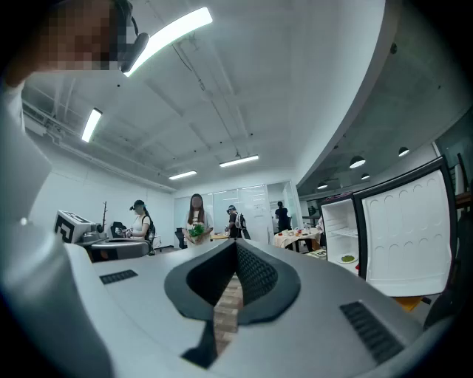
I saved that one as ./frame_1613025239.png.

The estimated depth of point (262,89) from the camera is 6.8 ft.
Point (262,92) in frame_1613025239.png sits 7.1 ft from the camera.
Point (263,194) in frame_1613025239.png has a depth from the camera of 13.0 ft.
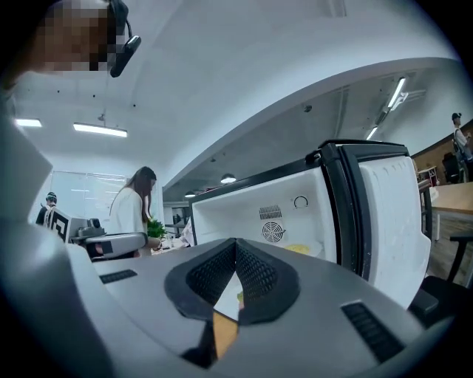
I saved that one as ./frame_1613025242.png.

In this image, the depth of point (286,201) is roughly 1.3 ft.
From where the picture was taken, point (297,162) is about 0.6 ft away.
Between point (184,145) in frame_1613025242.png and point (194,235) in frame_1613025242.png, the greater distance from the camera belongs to point (184,145) in frame_1613025242.png.
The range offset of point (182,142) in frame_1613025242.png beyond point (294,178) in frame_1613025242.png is 7.1 ft.
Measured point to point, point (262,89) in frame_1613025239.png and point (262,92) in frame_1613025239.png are 0.3 ft apart.
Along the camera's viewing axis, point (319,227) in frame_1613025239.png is 4.7 ft out.
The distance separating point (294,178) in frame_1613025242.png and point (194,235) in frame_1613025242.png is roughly 1.2 ft.
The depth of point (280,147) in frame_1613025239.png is 13.2 ft.
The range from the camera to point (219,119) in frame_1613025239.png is 9.3 ft.
